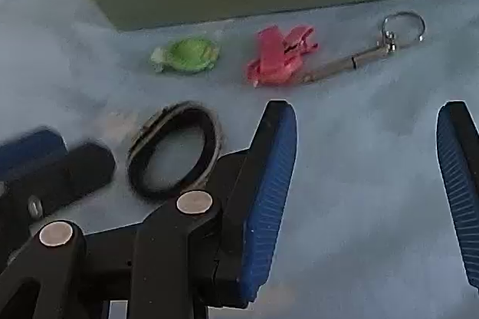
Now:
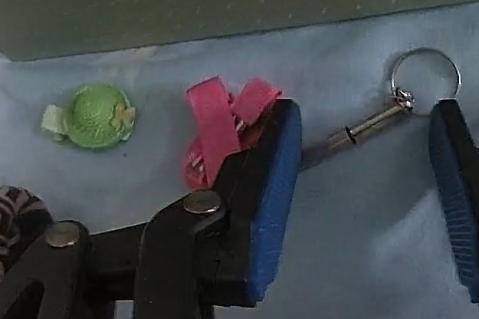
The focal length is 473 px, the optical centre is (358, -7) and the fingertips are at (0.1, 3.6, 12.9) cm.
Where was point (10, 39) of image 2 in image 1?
[125, 14]
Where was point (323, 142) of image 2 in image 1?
[334, 64]
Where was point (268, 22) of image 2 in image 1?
[308, 3]
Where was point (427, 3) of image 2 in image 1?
out of view
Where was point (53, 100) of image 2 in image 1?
[159, 45]
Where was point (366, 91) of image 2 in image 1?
[367, 37]
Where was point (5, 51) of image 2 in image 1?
[117, 23]
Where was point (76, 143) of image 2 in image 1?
[175, 69]
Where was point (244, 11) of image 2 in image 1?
out of view
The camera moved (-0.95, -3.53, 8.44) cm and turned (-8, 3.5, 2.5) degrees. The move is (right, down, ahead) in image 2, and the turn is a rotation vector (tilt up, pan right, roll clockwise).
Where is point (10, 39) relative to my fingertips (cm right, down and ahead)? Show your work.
In image 1: (125, 14)
Lens distortion: too large to triangulate
Estimated depth ≈ 14.5 cm
Right of the camera ≈ -13.4 cm
Down from the camera ≈ 1.8 cm
From the fingertips = (right, down, depth) - fingertips = (-13.4, 1.8, 14.5) - (0.1, 3.6, 12.9) = (-13.5, -1.8, 1.6) cm
Would the fingertips close on that exact spot? no
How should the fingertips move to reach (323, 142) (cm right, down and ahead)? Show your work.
In image 1: (334, 64)
Lens distortion: small
With the camera's turn undone = (334, 64) rotated by (8, -3.5, -2.5) degrees = (307, -1)
Parallax in y = -1 - 142 = -143 px
Pixels from centre = -1 - (-7) = 6 px
Depth = (focal length · move down - pixels from centre · move ahead) / parallax = (473 · (-3.53) - 6 · 8.44) / (-143) = (-1669.69 - 50.64) / (-143) = -1720.33 / (-143) = 12.0 cm
Right of the camera = (x - centre x) · depth / focal length = (323 - 358) · 12.0 / 473 = -0.9 cm
Down from the camera = (y - centre y) · depth / focal length = (142 - (-7)) · 12.0 / 473 = 3.8 cm
From the fingertips = (right, down, depth) - fingertips = (-0.9, 3.8, 12.0) - (0.1, 3.6, 12.9) = (-1.0, 0.2, -0.9) cm
Would the fingertips close on that exact spot? yes
